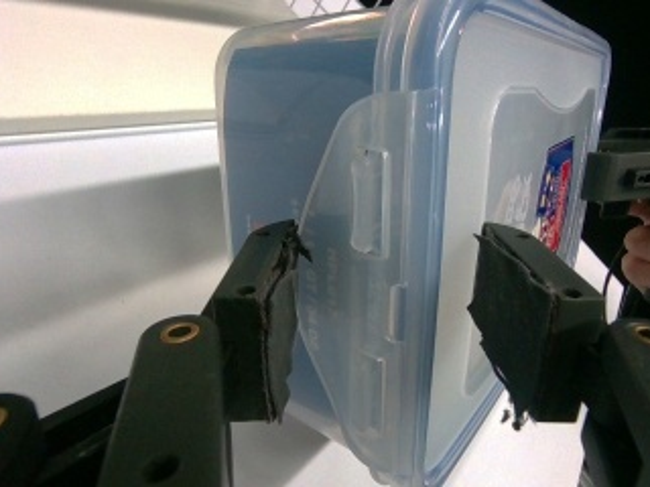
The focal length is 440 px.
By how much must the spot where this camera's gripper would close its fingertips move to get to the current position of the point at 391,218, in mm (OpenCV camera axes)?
(-2, -12, -19)

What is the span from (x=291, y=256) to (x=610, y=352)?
0.064 metres

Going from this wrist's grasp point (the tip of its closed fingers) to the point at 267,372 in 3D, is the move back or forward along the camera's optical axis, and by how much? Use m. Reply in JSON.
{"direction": "back", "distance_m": 0.034}

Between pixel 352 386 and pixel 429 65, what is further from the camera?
pixel 352 386

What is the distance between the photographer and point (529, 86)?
15.3 cm

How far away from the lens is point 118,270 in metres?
0.183

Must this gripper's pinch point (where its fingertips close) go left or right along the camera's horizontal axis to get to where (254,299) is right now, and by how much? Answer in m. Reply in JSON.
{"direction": "left", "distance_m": 0.028}

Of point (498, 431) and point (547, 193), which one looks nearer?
point (547, 193)

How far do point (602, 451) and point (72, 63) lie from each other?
0.255 meters

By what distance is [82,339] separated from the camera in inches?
6.30

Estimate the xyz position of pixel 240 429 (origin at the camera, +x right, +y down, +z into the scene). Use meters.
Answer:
(-0.032, 0.071, 0.170)

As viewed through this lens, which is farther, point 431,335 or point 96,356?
point 96,356

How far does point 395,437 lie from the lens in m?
0.105

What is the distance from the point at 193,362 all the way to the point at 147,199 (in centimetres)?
16.5

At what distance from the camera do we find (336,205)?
0.101 m

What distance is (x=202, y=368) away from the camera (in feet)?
0.207

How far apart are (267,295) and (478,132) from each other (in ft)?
0.228

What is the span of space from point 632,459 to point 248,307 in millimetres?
62

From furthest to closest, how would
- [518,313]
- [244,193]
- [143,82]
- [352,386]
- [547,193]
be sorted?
1. [143,82]
2. [547,193]
3. [244,193]
4. [352,386]
5. [518,313]

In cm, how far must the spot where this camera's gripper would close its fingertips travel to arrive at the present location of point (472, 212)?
2.9

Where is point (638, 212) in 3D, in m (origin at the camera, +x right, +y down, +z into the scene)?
(0.189, -0.019, 0.255)

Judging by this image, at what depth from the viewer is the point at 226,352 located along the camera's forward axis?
7.7 cm

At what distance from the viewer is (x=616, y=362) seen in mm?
62

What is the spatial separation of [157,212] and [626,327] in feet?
0.633

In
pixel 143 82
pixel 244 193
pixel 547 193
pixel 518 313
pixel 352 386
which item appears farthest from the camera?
pixel 143 82

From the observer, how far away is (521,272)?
0.271 ft

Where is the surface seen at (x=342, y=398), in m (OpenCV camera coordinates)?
(0.005, 0.042, 0.120)
